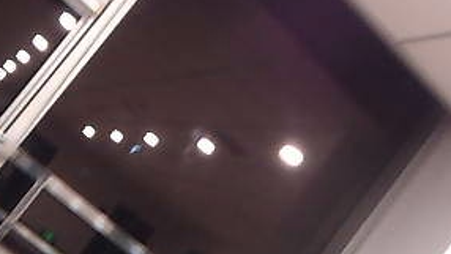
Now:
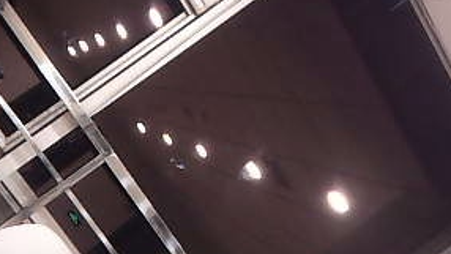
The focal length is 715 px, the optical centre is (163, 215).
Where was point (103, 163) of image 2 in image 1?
[42, 190]
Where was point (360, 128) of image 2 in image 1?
[286, 83]
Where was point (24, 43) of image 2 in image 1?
out of view
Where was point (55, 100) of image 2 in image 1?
out of view
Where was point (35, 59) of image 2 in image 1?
out of view
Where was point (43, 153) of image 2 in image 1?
out of view
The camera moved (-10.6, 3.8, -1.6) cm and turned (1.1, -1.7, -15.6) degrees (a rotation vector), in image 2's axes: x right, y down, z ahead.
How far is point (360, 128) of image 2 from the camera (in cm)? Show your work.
Match in image 1: (286, 83)
Lens distortion: small
With the camera's turn undone = (286, 83) rotated by (-1.1, 1.7, 15.6) degrees = (337, 137)
Shift in x = 337 − 360 = -23 px
Pixels from centre = 337 − 163 = 174 px
Depth = (focal length × move right − pixels from centre × move ahead) / shift = (715 × (-10.6) − 174 × (-1.6)) / (-23) = (-7579 − (-278.4)) / (-23) = -7300.6 / (-23) = 317.4 cm
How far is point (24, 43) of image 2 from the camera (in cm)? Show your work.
Match in image 1: out of view, so can't triangulate
Depth ≈ 276.5 cm
